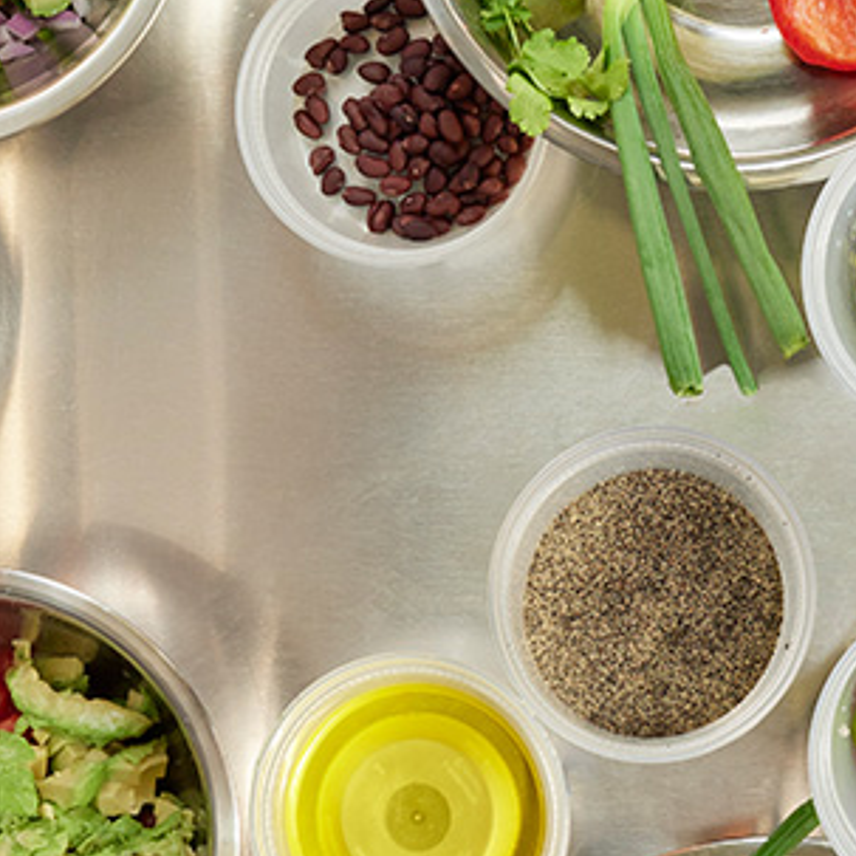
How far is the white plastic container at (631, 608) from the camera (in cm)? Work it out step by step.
Opposite edges: (652, 436), (652, 763)
Physical span ≈ 18.1 cm
Span in pixels = 763 - 436 = 327 px
Focal length ≈ 2080 px
Depth = focal length × physical span / span in pixels = 2080 × 18.1 / 327 = 115.1 cm
